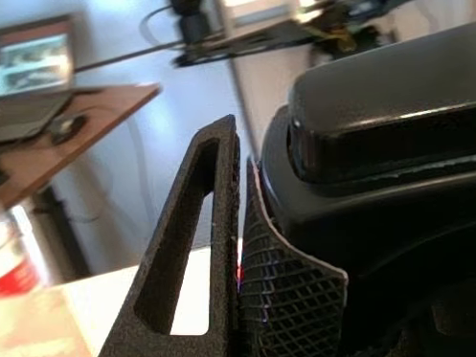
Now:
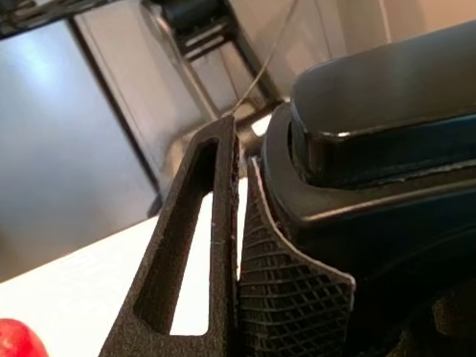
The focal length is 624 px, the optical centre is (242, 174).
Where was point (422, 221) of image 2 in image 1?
on the gripper
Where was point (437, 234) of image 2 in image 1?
on the gripper
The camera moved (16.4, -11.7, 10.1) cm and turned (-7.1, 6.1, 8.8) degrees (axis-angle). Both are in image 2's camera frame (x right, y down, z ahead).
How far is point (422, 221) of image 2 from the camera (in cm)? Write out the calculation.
Match in image 1: it moves with the camera, so can't triangulate
Estimated depth: about 6.7 cm
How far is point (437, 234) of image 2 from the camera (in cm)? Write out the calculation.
Match in image 1: it moves with the camera, so can't triangulate
Estimated depth: about 6.8 cm
